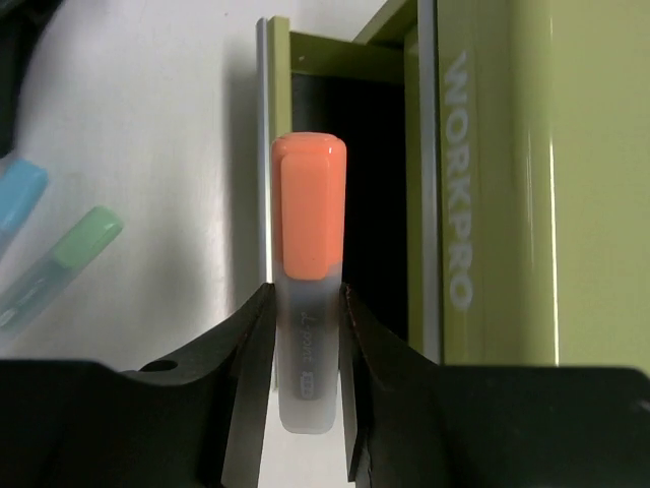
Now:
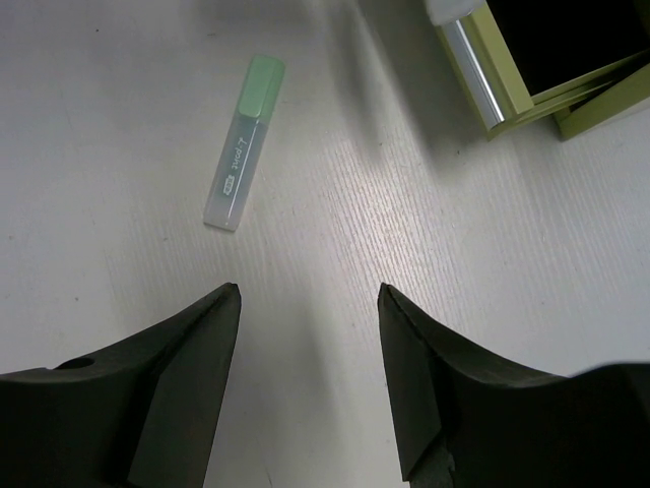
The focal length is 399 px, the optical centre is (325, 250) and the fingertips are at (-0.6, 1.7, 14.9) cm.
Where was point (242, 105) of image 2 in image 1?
[58, 250]
